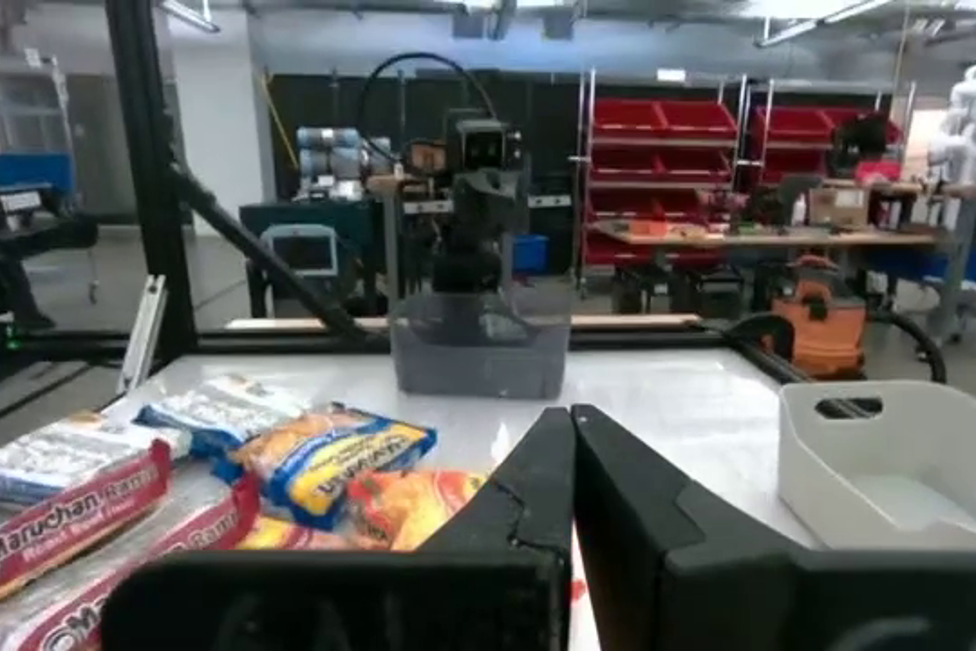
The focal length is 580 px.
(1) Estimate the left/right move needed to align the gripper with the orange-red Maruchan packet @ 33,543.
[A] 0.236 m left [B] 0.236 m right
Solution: A
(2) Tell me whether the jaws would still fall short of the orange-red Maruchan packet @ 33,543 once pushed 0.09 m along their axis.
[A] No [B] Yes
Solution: B
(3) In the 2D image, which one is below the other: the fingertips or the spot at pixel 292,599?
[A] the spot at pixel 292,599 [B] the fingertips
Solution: A
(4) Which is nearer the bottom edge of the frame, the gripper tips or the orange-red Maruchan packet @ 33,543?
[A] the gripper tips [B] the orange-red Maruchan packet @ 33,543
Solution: B
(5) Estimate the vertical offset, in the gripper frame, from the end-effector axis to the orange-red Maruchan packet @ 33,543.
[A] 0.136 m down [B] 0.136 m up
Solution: A
